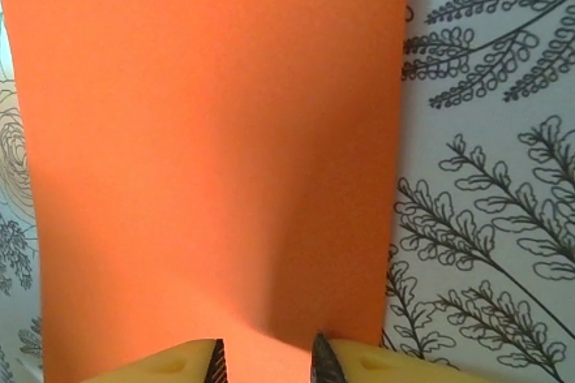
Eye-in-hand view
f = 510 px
> Which way must you shift to be aligned with the bright orange paper sheet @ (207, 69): left or right?
left
> What is the distance between the camera and the bright orange paper sheet? Roughly is fine.
roughly 3 inches
> wrist view, fingers at the bright orange paper sheet, up or down?
up
